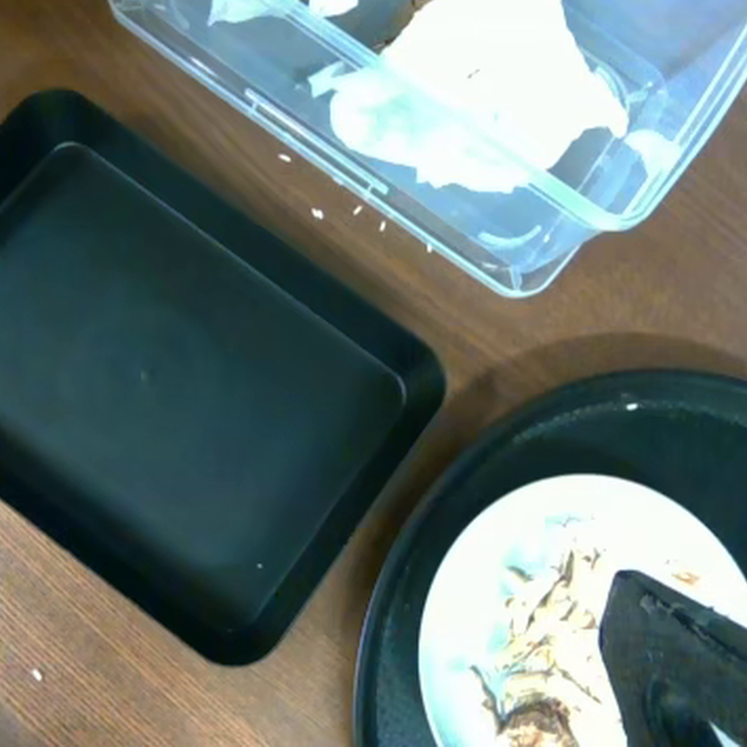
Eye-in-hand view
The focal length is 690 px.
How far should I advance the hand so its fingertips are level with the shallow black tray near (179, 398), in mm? Estimated 258 millimeters.
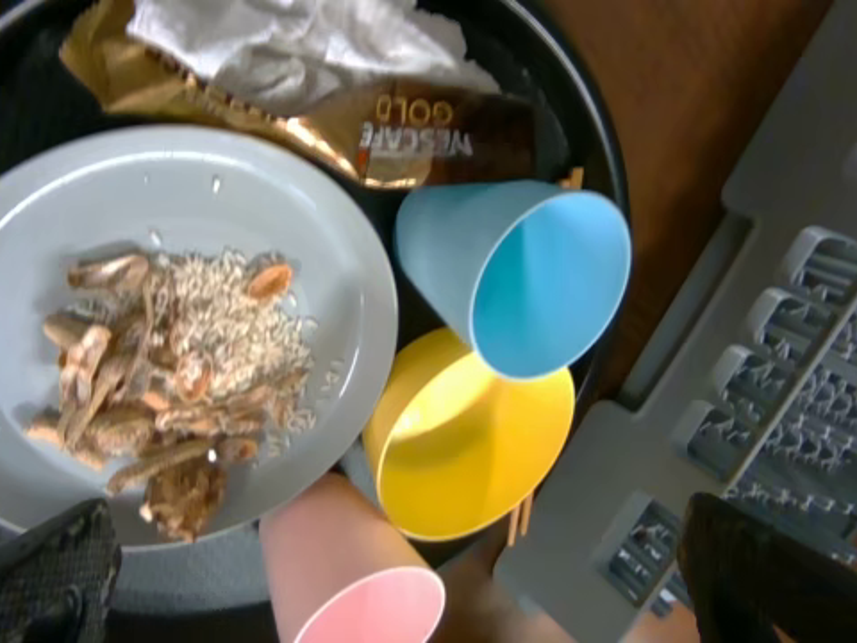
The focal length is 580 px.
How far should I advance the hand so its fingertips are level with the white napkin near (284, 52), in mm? Estimated 132 millimeters.
